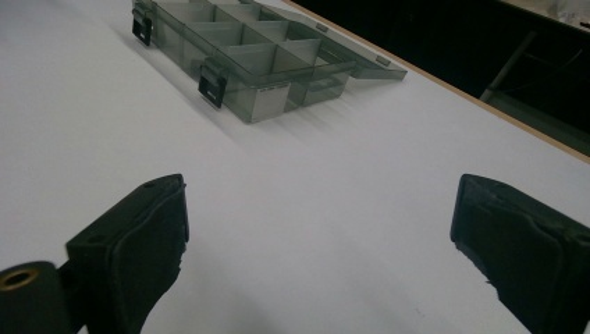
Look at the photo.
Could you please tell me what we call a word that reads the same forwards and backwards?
A palindrome

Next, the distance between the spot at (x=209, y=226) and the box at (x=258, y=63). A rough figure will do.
The distance is about 16 centimetres.

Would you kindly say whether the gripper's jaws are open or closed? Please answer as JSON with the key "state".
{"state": "open"}

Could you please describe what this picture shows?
A gripper's two dark fingers reach over a white tabletop, with a see-through divided case lying further back.

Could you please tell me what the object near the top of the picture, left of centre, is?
It is a clear plastic organiser with several compartments.

